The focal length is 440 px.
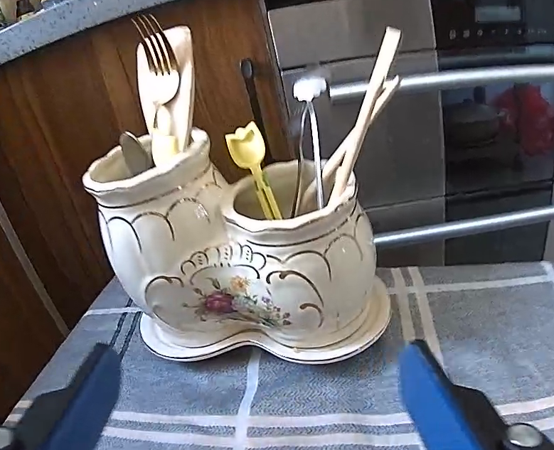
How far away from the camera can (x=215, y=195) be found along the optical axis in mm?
261

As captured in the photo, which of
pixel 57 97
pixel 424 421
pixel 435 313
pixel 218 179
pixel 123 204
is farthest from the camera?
pixel 57 97

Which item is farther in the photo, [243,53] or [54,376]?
[243,53]

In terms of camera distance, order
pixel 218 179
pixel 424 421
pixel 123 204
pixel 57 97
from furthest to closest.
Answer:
pixel 57 97 → pixel 218 179 → pixel 123 204 → pixel 424 421

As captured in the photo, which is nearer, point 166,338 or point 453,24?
point 166,338

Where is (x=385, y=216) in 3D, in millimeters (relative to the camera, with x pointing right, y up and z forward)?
(156, 13, 613)

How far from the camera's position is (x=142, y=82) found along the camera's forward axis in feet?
0.939

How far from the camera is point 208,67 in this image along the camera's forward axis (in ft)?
1.671

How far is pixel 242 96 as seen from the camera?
528mm

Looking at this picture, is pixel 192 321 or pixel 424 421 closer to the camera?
pixel 424 421

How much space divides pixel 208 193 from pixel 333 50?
0.328 meters

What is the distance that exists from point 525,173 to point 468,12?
253 mm

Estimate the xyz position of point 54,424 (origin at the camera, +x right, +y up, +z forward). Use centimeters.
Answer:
(-4.5, -4.0, 7.4)

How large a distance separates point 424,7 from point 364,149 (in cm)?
20.3

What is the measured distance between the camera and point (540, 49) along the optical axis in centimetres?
48.0

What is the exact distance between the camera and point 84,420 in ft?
0.280

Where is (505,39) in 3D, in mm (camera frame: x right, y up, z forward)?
(300, 243, 479)

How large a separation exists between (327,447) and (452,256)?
0.486 metres

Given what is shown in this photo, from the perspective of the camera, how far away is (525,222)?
1.862ft

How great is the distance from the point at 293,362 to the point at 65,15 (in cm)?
46.2

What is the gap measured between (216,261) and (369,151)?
366mm

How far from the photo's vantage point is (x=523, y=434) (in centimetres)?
6.9

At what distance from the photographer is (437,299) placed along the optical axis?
31.5cm
